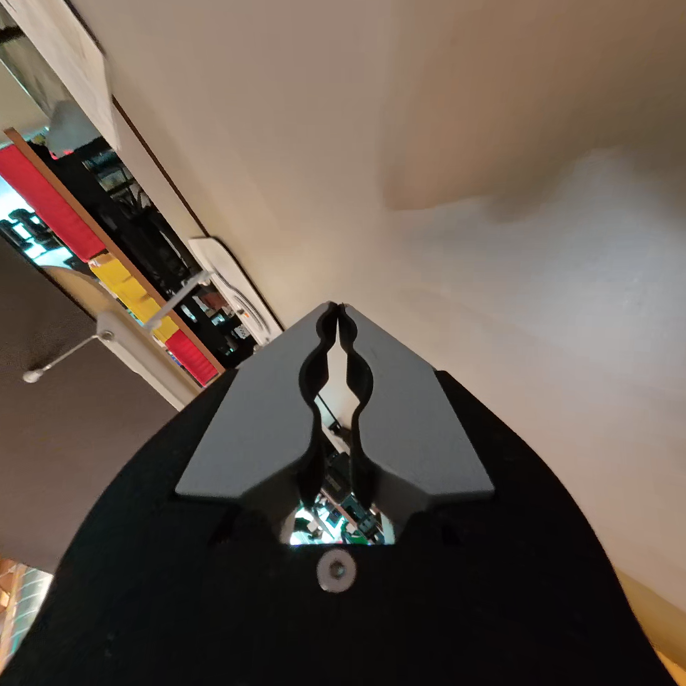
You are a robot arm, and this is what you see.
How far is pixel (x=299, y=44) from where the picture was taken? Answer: approx. 4.7 inches
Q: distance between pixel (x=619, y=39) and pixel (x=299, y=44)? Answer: approx. 4.0 inches
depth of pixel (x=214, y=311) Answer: approx. 168.8 inches
